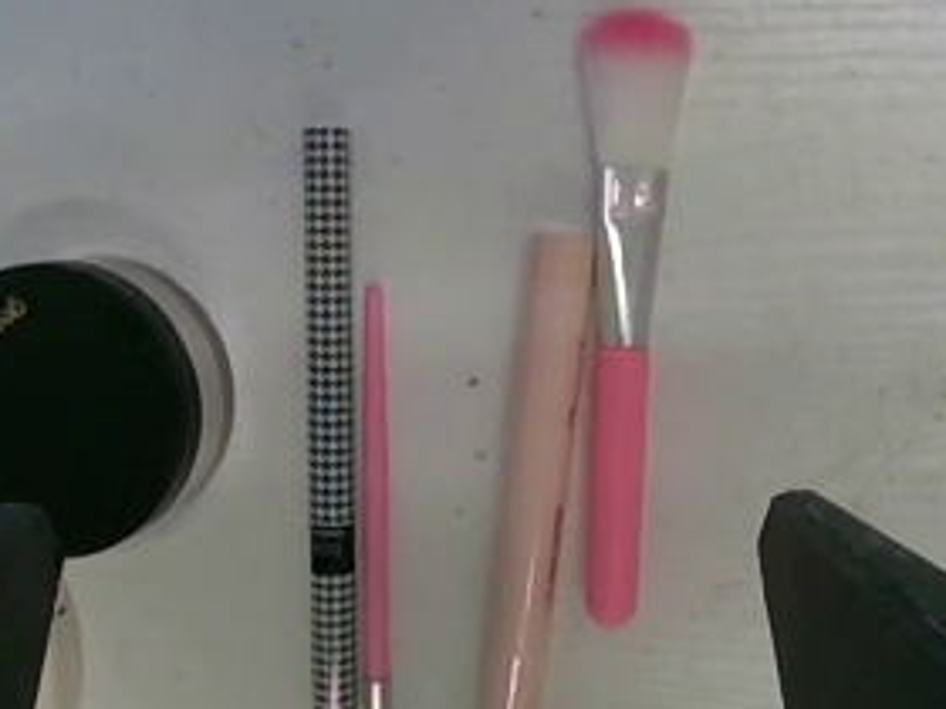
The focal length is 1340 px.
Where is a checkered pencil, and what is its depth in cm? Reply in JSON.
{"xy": [332, 427], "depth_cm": 28.1}
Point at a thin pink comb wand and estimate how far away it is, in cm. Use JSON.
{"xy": [376, 494], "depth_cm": 28.5}
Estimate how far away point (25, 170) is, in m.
0.297
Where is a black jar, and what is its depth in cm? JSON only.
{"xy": [59, 410], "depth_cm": 27.4}
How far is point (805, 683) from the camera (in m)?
0.131
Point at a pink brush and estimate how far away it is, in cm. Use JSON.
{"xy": [623, 325], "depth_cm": 26.7}
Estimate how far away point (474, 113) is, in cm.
27.3
